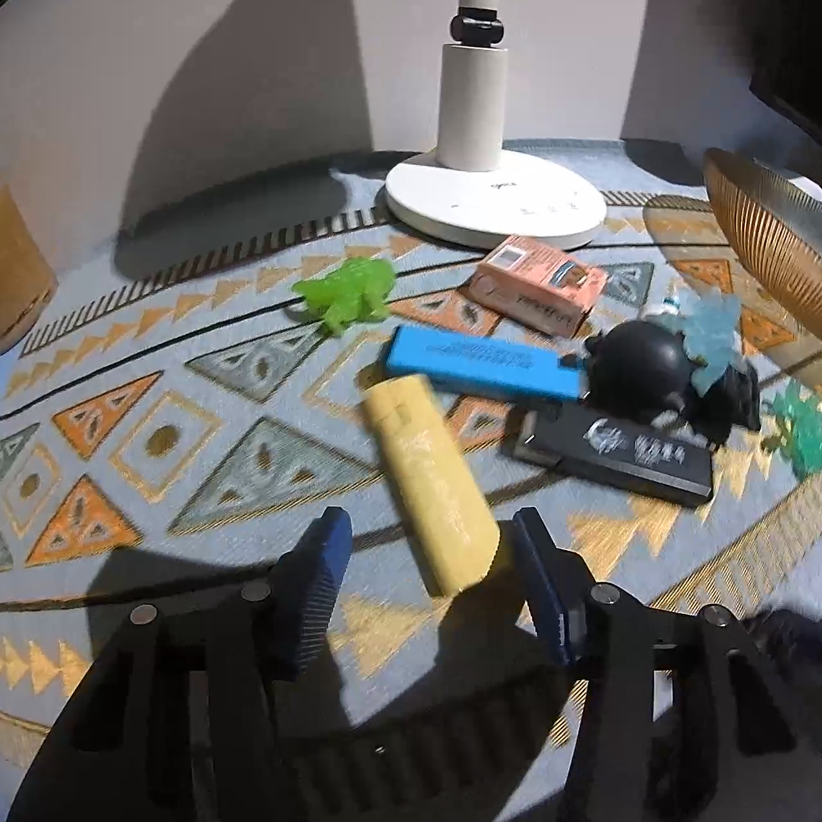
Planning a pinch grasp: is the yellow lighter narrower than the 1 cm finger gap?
no
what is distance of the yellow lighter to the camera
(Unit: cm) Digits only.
11.7
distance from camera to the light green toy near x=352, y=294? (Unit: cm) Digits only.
16.8
